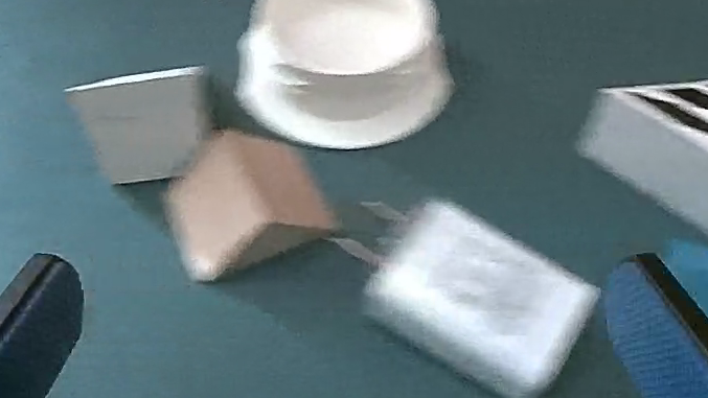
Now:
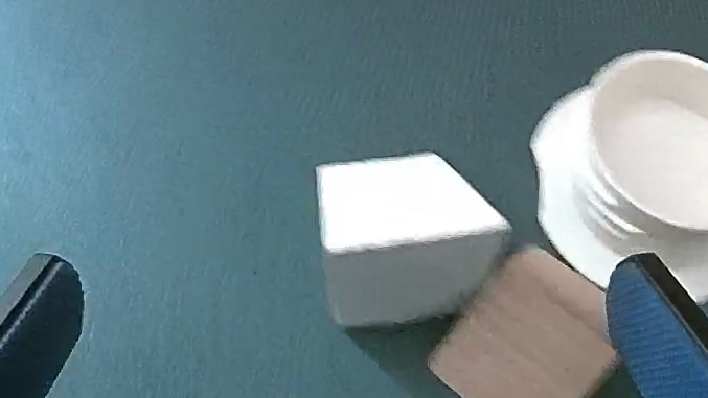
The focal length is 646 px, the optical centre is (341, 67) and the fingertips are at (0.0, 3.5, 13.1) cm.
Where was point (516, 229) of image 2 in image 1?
[219, 95]
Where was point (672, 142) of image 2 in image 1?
[344, 22]
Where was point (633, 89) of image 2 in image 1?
out of view
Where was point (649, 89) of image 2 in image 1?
out of view
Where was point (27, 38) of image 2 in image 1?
out of view
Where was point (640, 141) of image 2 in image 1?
[314, 23]
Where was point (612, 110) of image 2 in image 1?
[290, 3]
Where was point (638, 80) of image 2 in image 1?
out of view
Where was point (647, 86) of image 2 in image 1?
out of view
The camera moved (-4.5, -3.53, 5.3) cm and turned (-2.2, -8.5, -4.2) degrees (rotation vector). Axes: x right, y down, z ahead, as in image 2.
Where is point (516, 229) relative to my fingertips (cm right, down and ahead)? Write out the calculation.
In image 1: (219, 95)
Lens distortion: small
Without the rotation = (219, 95) rotated by (2.2, 8.5, 4.2) degrees = (315, 65)
Parallax in x = 315 - 516 = -201 px
Pixels from centre = 315 - 341 = -26 px
Depth = (focal length * move right - pixels from centre * move ahead) / parallax = (646 * (-4.5) - (-26) * 5.3) / (-201) = (-2907 - (-137.8)) / (-201) = -2769.2 / (-201) = 13.8 cm
Right of the camera ~ 3.9 cm
Down from the camera ~ 3.6 cm
Offset = (right, down, depth) - fingertips = (3.9, 3.6, 13.8) - (0.0, 3.5, 13.1) = (3.9, 0.1, 0.7) cm
Between the fingers? maybe
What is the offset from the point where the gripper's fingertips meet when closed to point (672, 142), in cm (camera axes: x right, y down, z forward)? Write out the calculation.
In image 1: (344, 22)
Lens distortion: too large to triangulate
Depth by eye ~ 13.7 cm
Right of the camera ~ 7.8 cm
Down from the camera ~ 1.8 cm
Offset = (right, down, depth) - fingertips = (7.8, 1.8, 13.7) - (0.0, 3.5, 13.1) = (7.8, -1.7, 0.6) cm
Between the fingers? no
